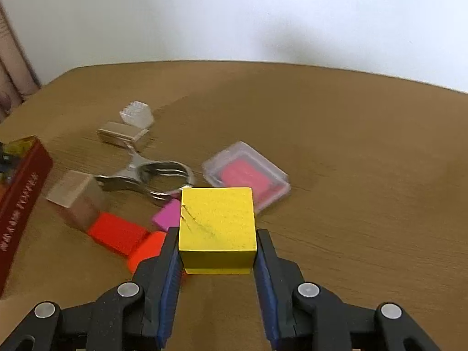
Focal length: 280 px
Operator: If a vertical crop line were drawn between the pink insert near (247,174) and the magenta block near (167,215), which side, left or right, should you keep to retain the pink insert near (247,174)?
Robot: right
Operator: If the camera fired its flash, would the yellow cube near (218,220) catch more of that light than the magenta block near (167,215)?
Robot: yes
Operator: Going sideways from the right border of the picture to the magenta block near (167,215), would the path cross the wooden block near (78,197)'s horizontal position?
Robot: no
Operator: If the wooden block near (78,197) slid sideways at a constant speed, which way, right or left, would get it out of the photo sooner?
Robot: left
